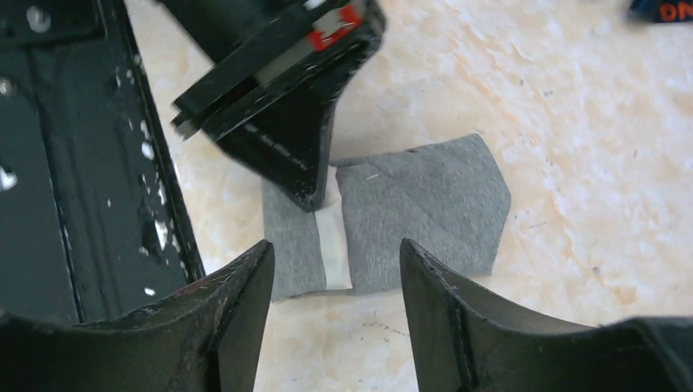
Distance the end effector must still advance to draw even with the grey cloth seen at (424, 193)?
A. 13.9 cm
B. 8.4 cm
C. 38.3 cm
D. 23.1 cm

B

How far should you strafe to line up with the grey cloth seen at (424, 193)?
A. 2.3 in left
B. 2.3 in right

B

